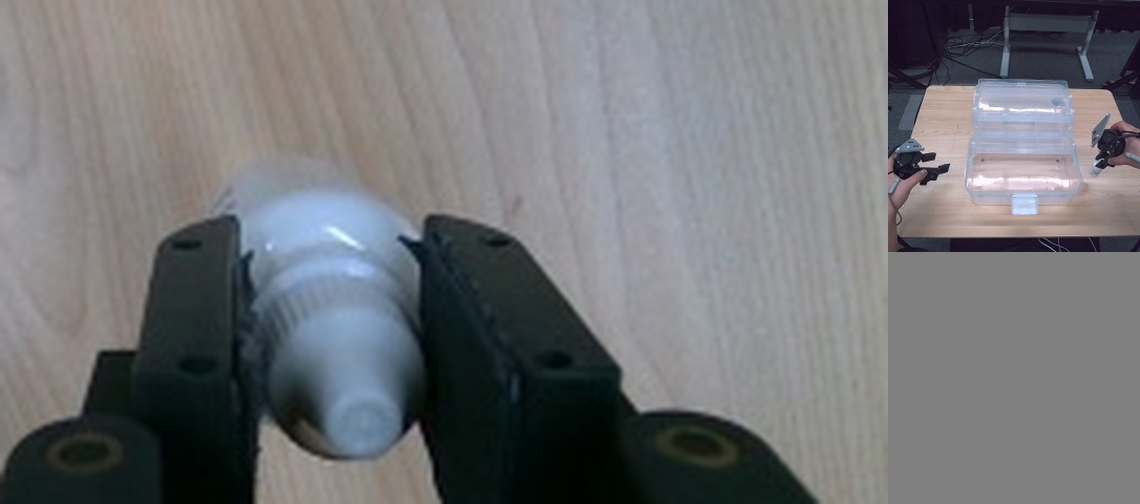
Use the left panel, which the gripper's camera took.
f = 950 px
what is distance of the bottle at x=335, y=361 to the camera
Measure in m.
0.090
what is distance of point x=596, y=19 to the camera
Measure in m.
0.215
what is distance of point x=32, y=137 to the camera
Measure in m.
0.190
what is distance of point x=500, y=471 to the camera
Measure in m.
0.077
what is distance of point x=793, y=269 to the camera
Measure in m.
0.237
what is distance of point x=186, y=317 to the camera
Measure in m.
0.083
